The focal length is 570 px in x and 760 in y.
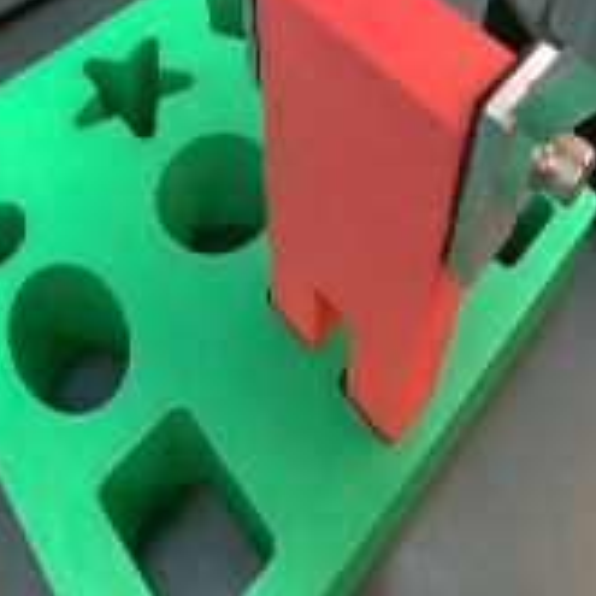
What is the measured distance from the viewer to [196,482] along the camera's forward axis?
23.5 centimetres

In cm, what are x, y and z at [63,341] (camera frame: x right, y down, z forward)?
(-10.0, 1.4, 25.0)

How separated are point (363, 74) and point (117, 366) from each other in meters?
0.18

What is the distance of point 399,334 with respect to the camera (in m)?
0.15

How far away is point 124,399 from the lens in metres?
0.20

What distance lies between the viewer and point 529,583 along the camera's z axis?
0.21 meters

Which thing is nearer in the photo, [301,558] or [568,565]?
[301,558]

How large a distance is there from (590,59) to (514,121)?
0.052 ft

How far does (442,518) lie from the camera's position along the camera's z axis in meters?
0.23

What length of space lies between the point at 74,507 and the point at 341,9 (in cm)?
13.9

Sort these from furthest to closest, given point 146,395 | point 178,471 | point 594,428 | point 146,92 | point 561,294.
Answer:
point 146,92
point 561,294
point 594,428
point 178,471
point 146,395

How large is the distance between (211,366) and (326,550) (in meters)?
0.06

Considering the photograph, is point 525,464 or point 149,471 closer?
point 149,471

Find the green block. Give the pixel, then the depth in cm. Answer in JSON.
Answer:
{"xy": [99, 370], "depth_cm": 25.9}

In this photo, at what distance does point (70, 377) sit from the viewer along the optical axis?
25.7 cm

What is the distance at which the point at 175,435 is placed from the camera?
0.677ft

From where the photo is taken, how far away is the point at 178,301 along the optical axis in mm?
216

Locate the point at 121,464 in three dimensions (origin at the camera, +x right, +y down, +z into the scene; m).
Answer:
(-0.058, 0.041, 0.191)
